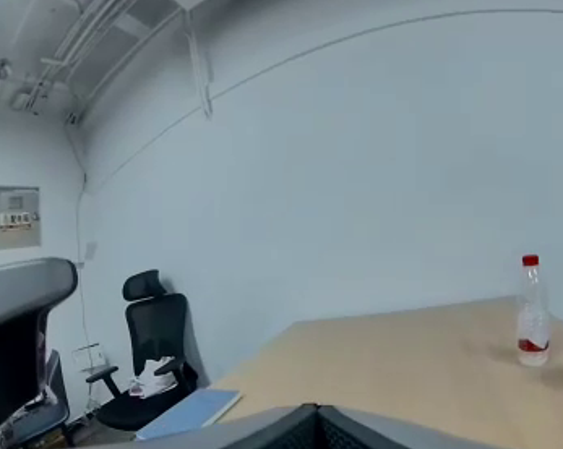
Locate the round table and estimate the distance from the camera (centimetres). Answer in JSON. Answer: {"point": null, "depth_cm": null}
